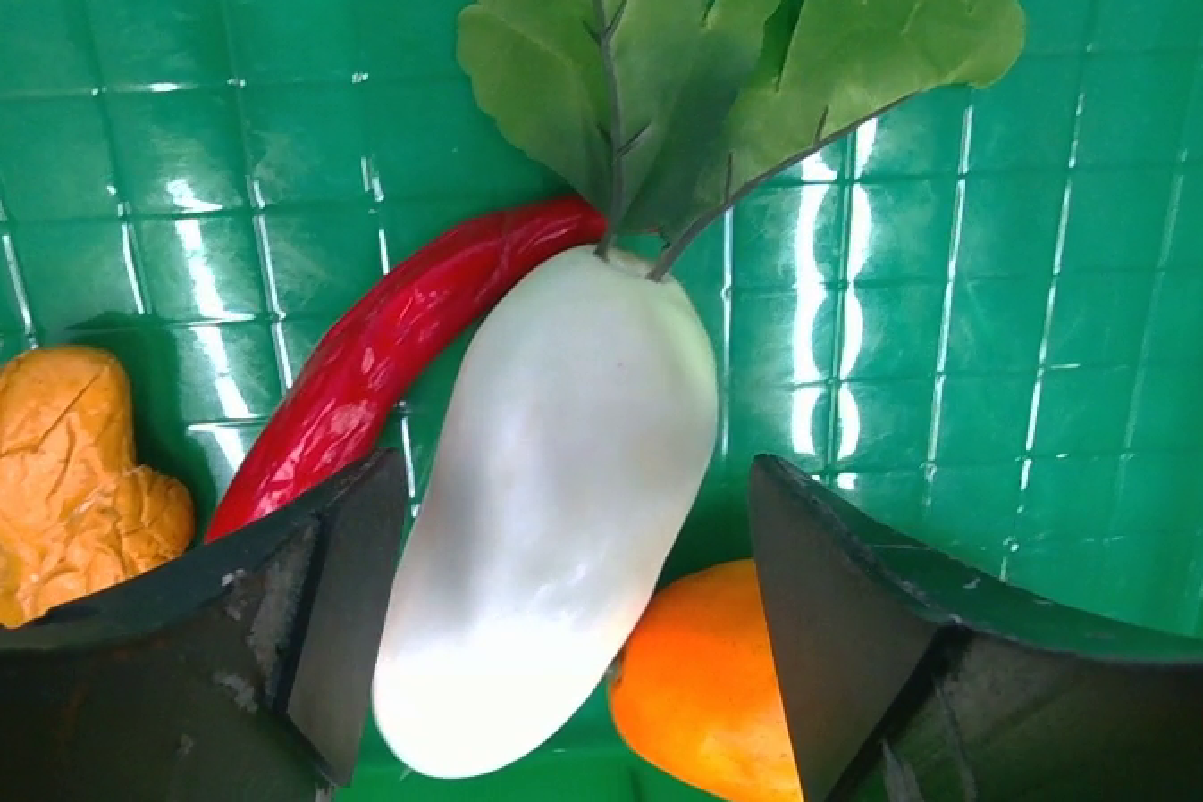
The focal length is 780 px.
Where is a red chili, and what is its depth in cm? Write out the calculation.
Pixel: (388, 349)
Edge pixels: (211, 519), (554, 198)
Apparent span = √((554 − 211)² + (519 − 198)²) = 470 px
Physical span ≈ 10.5 cm
Distance from the camera = focal length × physical span ÷ apparent span = 780 × 10.5 ÷ 470 = 17.4 cm
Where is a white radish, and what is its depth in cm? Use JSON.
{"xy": [551, 501], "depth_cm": 14.3}
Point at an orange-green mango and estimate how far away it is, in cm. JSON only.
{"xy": [703, 688], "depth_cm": 16.7}
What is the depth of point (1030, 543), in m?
0.21
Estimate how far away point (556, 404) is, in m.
0.14
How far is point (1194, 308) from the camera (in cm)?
19.6
